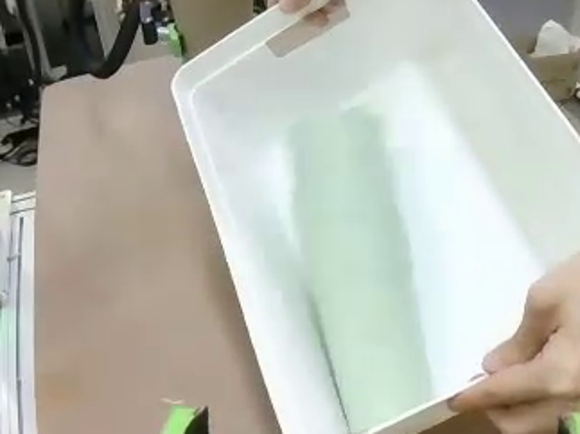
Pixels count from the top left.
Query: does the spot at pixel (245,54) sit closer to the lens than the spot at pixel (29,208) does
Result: yes
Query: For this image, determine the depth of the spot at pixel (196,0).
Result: roughly 609 mm
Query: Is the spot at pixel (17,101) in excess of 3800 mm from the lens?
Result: no
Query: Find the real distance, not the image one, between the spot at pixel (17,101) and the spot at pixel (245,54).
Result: roughly 2340 mm
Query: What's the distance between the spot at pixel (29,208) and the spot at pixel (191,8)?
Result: roughly 544 mm
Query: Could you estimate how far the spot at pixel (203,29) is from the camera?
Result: roughly 634 mm
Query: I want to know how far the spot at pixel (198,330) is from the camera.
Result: roughly 617 mm
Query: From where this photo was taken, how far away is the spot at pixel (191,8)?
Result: roughly 618 mm
